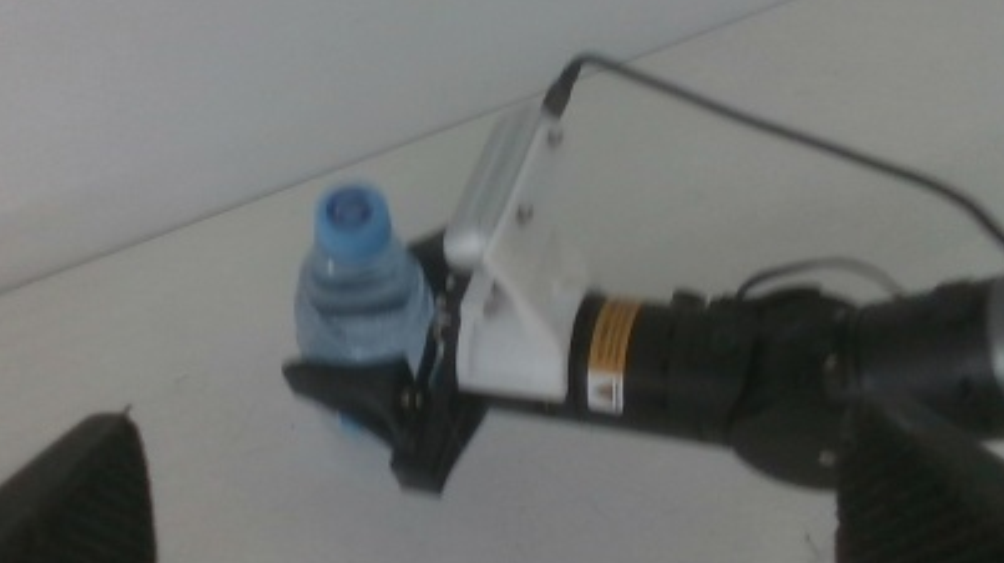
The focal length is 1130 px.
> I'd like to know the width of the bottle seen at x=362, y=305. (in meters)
0.053
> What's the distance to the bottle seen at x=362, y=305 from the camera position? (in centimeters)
47.8
